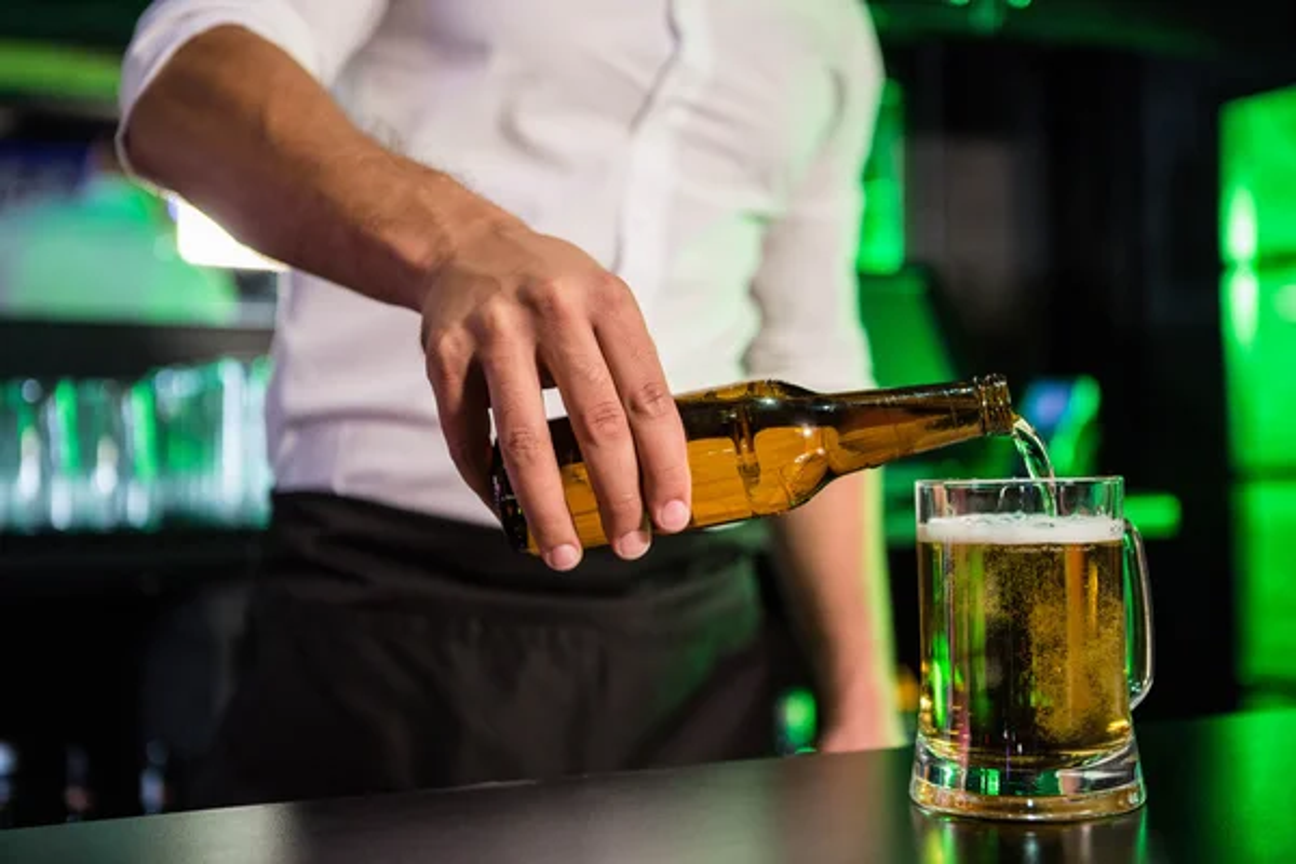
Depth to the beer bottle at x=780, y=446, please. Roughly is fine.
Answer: 110 centimeters
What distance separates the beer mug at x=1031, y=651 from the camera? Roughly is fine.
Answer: 97 centimeters
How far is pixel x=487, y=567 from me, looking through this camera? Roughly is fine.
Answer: 148 centimeters
